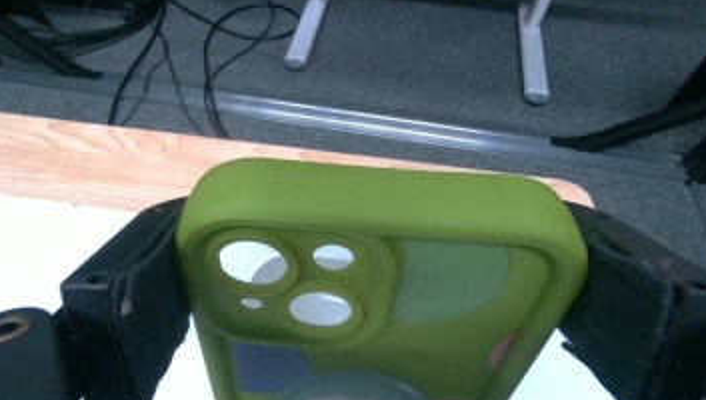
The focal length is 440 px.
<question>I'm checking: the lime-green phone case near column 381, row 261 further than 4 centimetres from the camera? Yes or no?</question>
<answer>yes</answer>
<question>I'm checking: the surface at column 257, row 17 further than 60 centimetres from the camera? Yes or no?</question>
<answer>yes</answer>
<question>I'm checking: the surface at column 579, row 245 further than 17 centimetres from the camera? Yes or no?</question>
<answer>no</answer>
